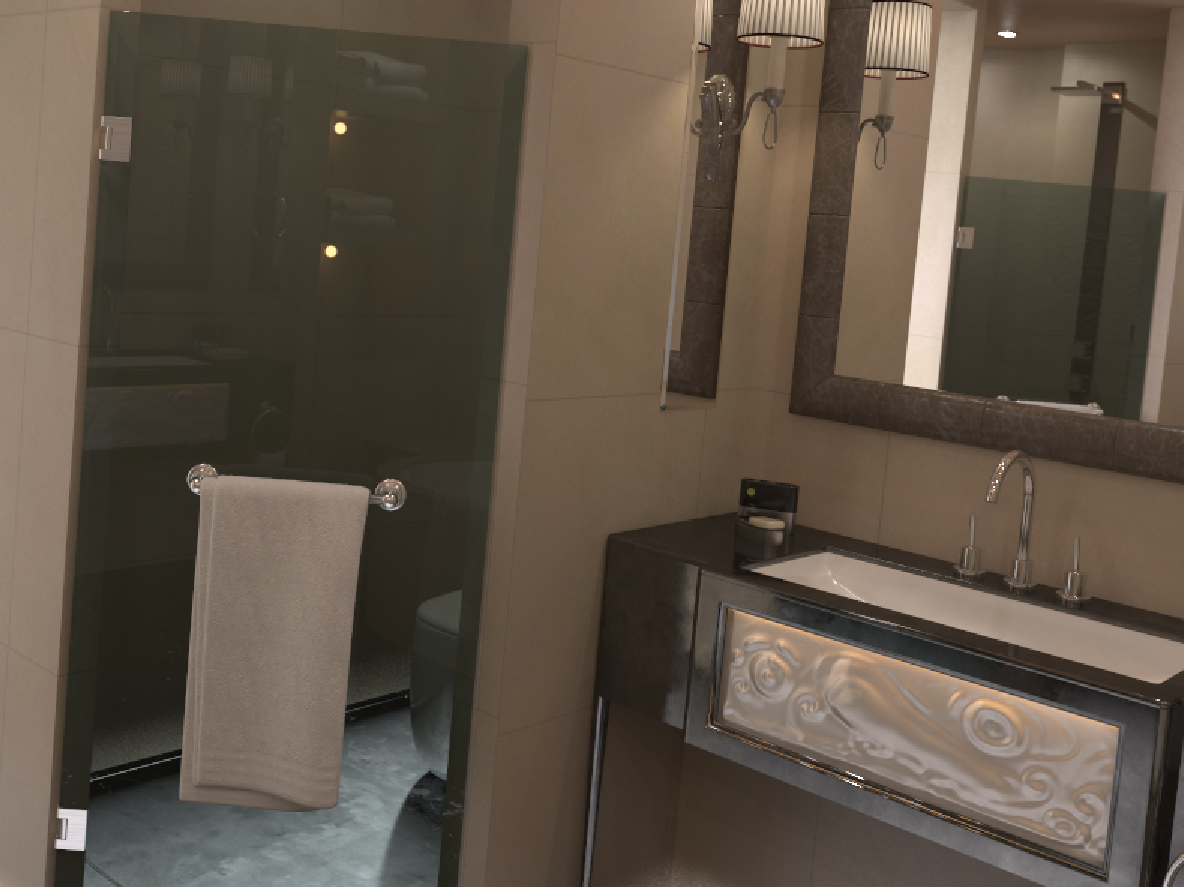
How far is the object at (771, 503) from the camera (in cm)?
284.5
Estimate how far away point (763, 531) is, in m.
2.736
